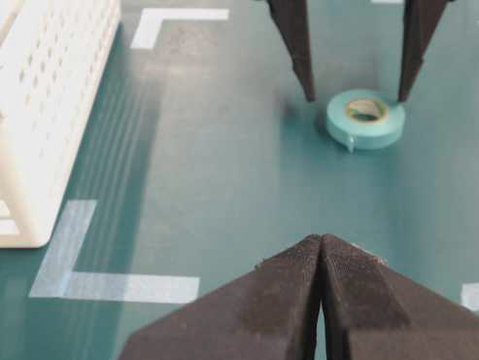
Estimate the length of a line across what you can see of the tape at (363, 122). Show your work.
True span: about 5.2 cm
Edges: (327, 120), (404, 120)
Span in pixels = 404 - 327 = 77 px
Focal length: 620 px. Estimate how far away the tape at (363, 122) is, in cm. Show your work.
Depth = focal length * true span / span in pixels = 620 * 5.2 / 77 = 41.9 cm
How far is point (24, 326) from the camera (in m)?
0.299
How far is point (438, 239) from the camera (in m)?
0.353
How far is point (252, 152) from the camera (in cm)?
39.6
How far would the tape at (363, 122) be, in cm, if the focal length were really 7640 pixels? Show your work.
Depth = focal length * true span / span in pixels = 7640 * 5.2 / 77 = 515.9 cm
